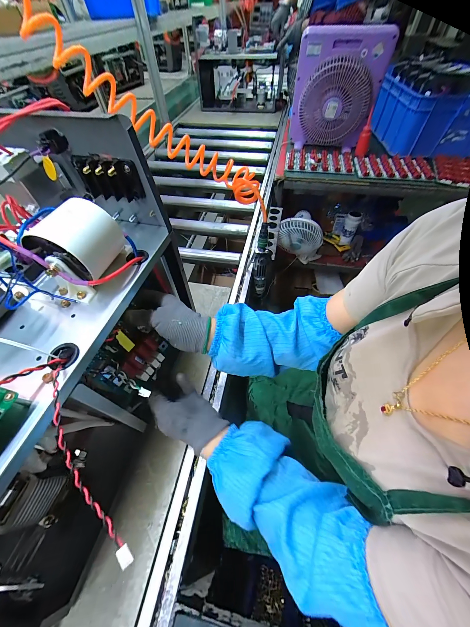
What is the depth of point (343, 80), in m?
0.852
